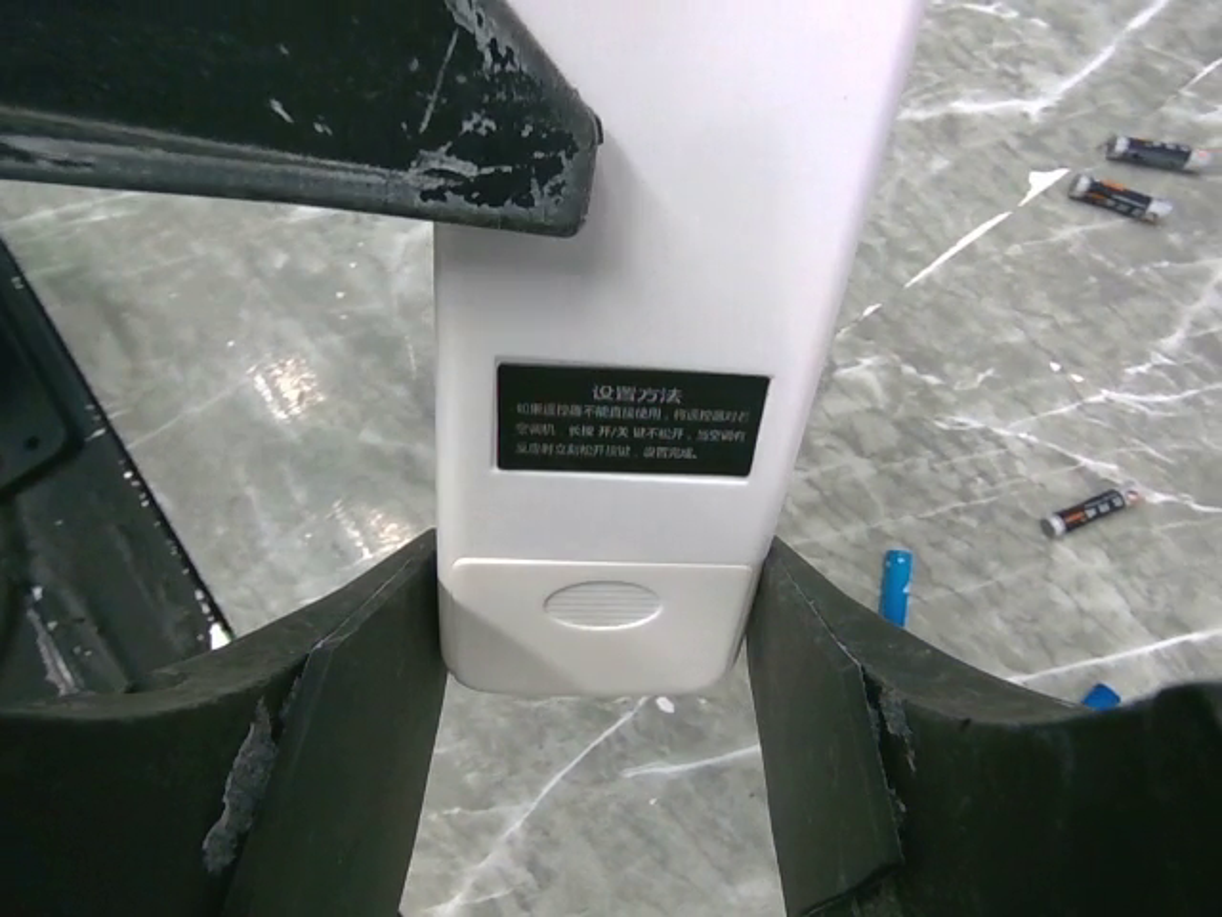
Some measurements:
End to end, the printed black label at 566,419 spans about 36 mm.
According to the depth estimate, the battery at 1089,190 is 341 mm from the camera.
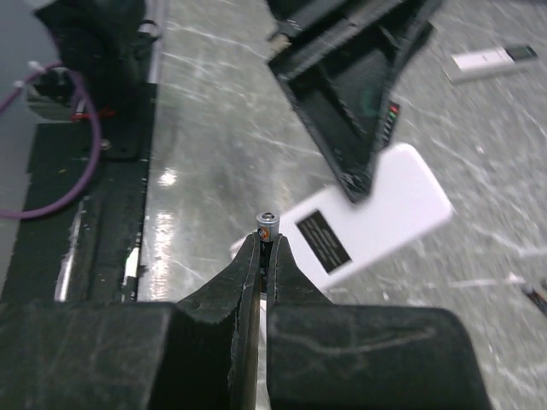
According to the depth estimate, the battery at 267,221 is 142 mm from the camera.
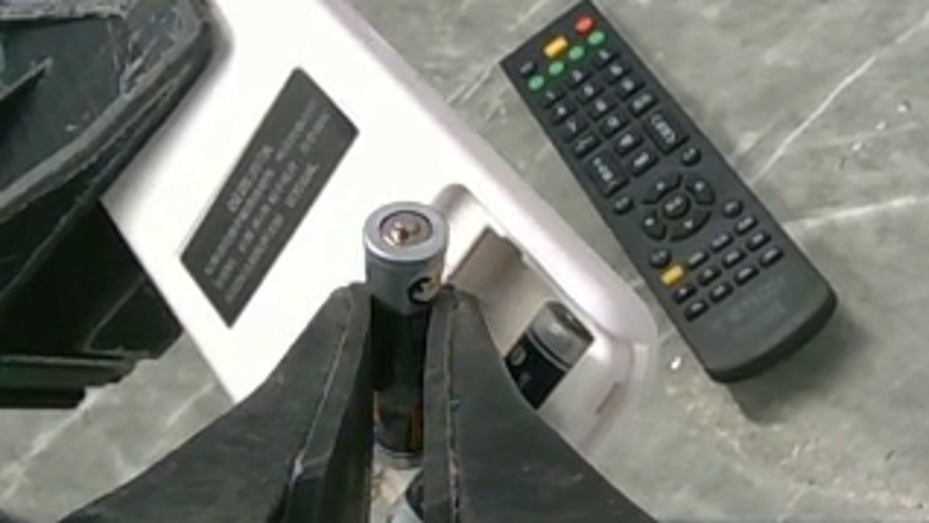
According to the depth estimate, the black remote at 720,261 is 377 mm from the camera.
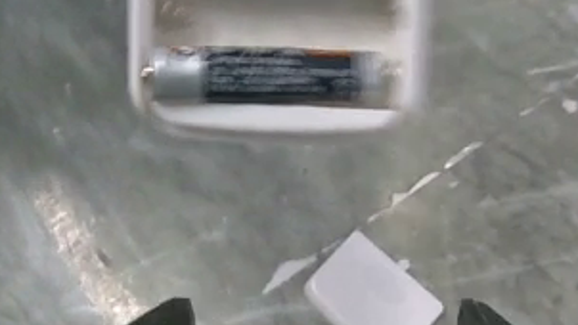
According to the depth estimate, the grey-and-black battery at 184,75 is 135 mm from the camera.
